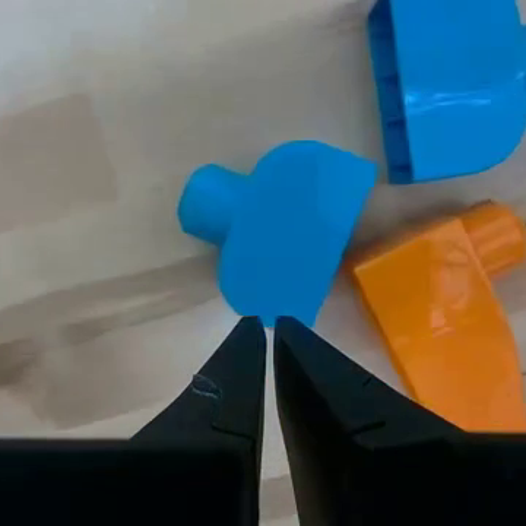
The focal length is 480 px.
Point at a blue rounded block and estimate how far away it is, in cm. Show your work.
Pixel: (278, 216)
Edges: (229, 304), (298, 142)
Size in pixels = √((298 − 229)² + (304 − 142)²) = 176 px
Real size ≈ 5.8 cm
Distance from the camera = focal length × real size ÷ size in pixels = 480 × 5.8 ÷ 176 = 15.8 cm
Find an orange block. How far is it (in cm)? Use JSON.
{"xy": [424, 275], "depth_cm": 15.6}
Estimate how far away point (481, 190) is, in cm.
17.9
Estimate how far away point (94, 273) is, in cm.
19.5
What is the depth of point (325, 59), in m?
0.177
